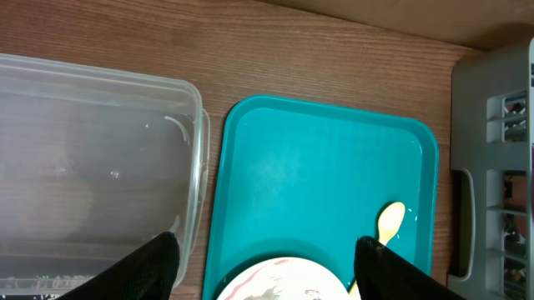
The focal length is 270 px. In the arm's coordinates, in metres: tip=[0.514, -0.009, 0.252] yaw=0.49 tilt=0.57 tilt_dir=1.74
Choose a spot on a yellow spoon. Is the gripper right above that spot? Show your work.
Yellow spoon: pixel (392, 216)
Where the gripper would land: (226, 192)
Error right in the image: about 0.225 m
Error up in the image: about -0.031 m
Image right, in the arm's axes = (cos(yaw), sin(yaw)) = (cos(0.49), sin(0.49)) = (0.882, 0.471)
Image up, in the arm's axes = (-sin(yaw), cos(yaw)) = (-0.471, 0.882)
Move = error right * image right + error up * image up = 0.225 * (0.882, 0.471) + (-0.031) * (-0.471, 0.882) = (0.213, 0.079) m
New position = tip + move = (0.514, -0.009) + (0.213, 0.079) = (0.727, 0.070) m
Distance to move = sqrt(0.213^2 + 0.079^2) = 0.227 m
Lined up (within 0.02 m)? 0.227 >= 0.02, so no
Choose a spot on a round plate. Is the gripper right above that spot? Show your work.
Round plate: pixel (284, 278)
Where the gripper would land: (226, 192)
Error right in the image: about 0.072 m
Error up in the image: about -0.103 m
Image right, in the arm's axes = (cos(yaw), sin(yaw)) = (cos(0.49), sin(0.49)) = (0.882, 0.471)
Image up, in the arm's axes = (-sin(yaw), cos(yaw)) = (-0.471, 0.882)
Move = error right * image right + error up * image up = 0.072 * (0.882, 0.471) + (-0.103) * (-0.471, 0.882) = (0.112, -0.057) m
New position = tip + move = (0.514, -0.009) + (0.112, -0.057) = (0.626, -0.066) m
Distance to move = sqrt(0.112^2 + (-0.057)^2) = 0.126 m
Lined up (within 0.02 m)? 0.126 >= 0.02, so no
